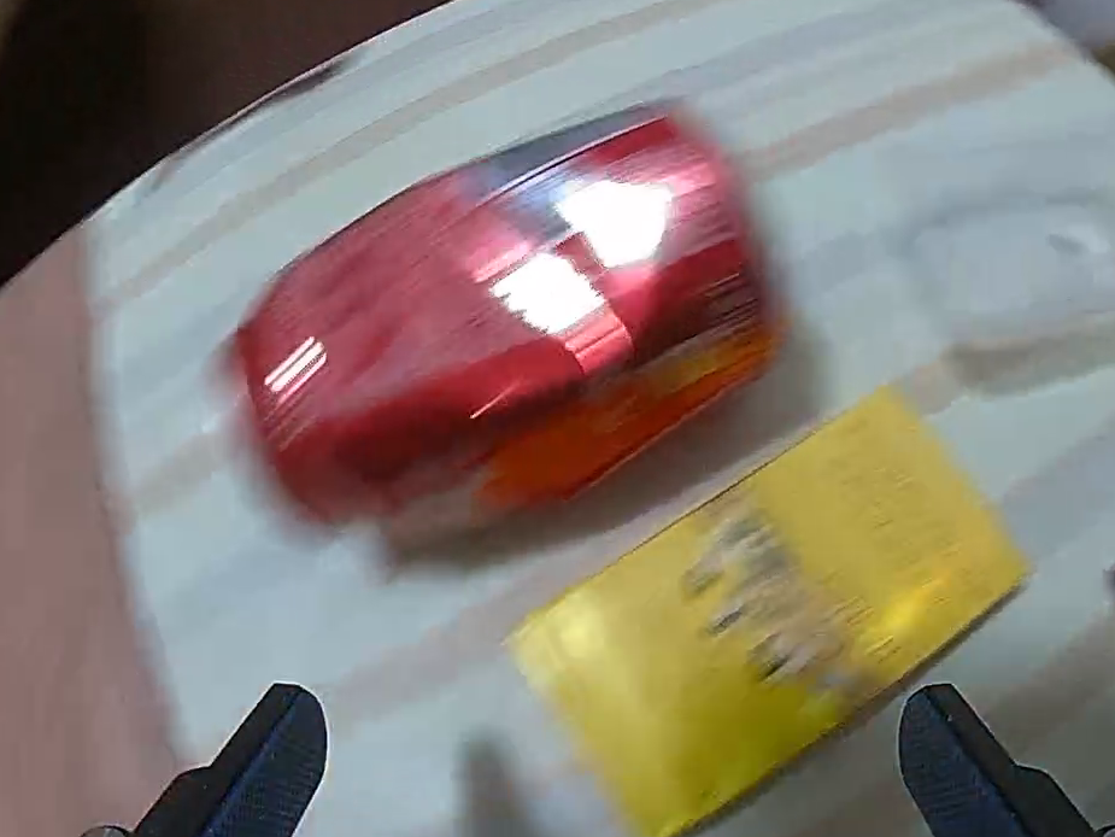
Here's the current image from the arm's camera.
How far should the jaws open to grab the red snack wrapper at (486,344)? I need it in centimetres.
7.9

